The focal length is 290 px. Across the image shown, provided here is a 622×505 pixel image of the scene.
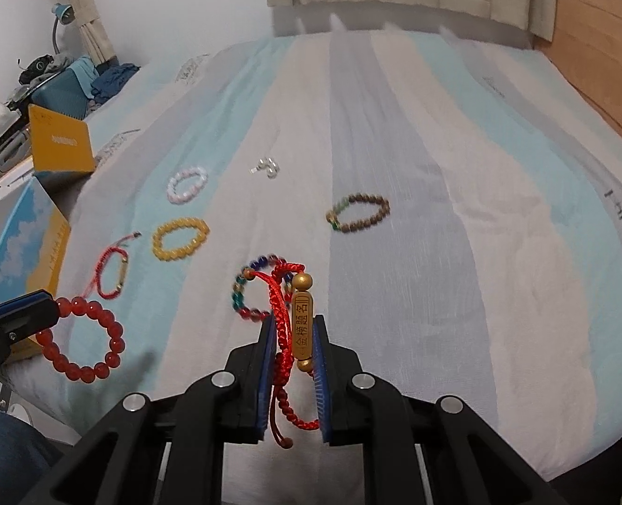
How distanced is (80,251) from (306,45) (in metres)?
0.947

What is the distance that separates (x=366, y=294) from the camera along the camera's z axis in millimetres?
246

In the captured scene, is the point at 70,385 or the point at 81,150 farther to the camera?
the point at 81,150

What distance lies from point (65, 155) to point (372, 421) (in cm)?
57.8

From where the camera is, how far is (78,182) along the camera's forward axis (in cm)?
43.8

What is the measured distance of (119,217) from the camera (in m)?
0.344

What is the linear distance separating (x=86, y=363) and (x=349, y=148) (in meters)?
0.428

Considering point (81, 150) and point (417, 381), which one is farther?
point (81, 150)

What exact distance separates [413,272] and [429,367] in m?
0.090

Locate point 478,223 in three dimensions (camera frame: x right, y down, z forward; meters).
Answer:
(0.187, -0.032, 0.282)

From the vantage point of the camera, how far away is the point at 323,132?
43.0 cm

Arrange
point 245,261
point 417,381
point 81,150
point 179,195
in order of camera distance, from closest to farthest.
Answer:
point 417,381 < point 245,261 < point 179,195 < point 81,150

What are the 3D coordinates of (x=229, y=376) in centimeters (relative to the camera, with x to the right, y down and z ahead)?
(-2.3, 3.5, 7.4)

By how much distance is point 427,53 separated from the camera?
2.356ft

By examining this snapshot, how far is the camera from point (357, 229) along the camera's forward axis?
0.949 feet

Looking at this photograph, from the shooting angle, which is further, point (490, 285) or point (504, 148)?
point (504, 148)

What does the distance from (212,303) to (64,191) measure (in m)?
0.487

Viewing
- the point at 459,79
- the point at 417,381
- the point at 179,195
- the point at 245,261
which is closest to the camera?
the point at 417,381

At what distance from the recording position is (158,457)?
55 millimetres

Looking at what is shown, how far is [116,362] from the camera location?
17.2cm

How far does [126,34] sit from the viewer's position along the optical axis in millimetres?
845

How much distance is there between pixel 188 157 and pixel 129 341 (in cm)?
31.1

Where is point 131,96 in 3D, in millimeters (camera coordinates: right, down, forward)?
(-666, -596, 813)
